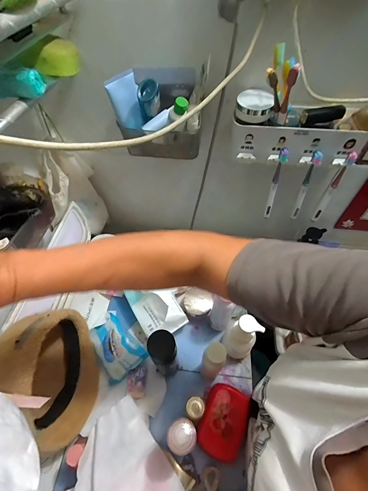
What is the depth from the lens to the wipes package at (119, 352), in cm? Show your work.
Opposite edges: (96, 327), (133, 369)
True span parallel to the image plane ≈ 13.3 cm
Apparent span = √((133 − 96)² + (369 − 327)²) = 56 px
Focal length ≈ 250 px
Distance from the camera = focal length × true span ÷ apparent span = 250 × 13.3 ÷ 56 = 59.4 cm
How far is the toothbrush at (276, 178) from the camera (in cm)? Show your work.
Opposite edges: (285, 147), (266, 218)
True span parallel to the image plane ≈ 16.2 cm
Apparent span = √((285 − 266)² + (218 − 147)²) = 73 px
Distance from the camera = focal length × true span ÷ apparent span = 250 × 16.2 ÷ 73 = 55.5 cm
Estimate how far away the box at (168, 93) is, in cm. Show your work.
Opposite edges: (104, 85), (206, 85)
True span parallel to the image plane ≈ 20.7 cm
Apparent span = 206 − 104 = 102 px
Distance from the camera = focal length × true span ÷ apparent span = 250 × 20.7 ÷ 102 = 50.7 cm
